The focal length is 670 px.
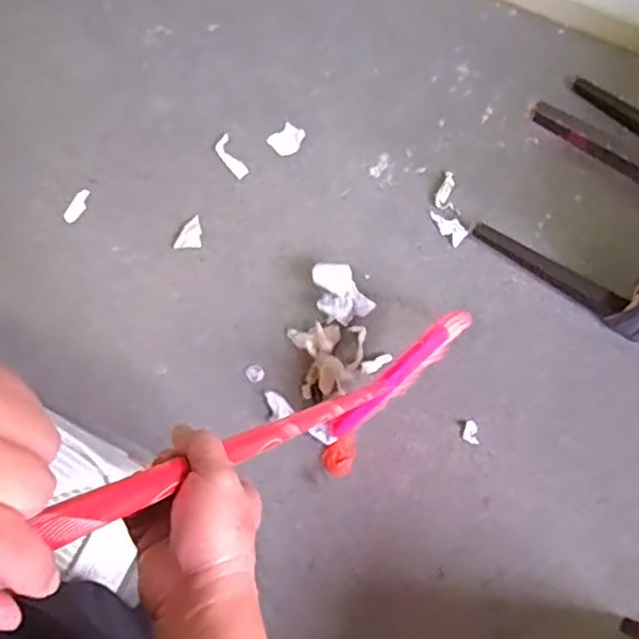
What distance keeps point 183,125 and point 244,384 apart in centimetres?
63.2

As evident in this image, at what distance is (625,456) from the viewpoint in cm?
133.3

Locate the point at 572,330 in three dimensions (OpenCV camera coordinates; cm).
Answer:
(54.7, 2.4, 144.5)

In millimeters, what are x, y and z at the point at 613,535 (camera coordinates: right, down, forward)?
(573, 421, 1300)

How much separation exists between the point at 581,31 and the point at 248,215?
944mm

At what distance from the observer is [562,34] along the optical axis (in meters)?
1.656

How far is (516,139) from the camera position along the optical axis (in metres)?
1.543

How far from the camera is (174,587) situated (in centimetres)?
41.2

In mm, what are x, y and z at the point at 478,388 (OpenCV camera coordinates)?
(334, 144, 1399)

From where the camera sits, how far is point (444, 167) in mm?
1539

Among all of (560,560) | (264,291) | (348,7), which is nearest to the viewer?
(560,560)

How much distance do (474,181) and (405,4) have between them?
51.4 centimetres

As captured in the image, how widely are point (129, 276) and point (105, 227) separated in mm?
131

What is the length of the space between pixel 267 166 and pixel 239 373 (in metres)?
0.489

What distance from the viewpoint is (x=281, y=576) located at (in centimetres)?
128.0

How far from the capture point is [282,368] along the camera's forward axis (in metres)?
1.397

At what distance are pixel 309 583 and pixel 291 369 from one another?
421 mm

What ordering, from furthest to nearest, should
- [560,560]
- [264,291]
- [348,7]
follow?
[348,7] → [264,291] → [560,560]

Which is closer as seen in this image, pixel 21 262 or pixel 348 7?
pixel 21 262

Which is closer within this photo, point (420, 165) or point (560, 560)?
point (560, 560)

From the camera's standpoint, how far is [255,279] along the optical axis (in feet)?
4.798

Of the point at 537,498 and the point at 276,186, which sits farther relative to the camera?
the point at 276,186

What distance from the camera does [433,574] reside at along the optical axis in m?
1.289
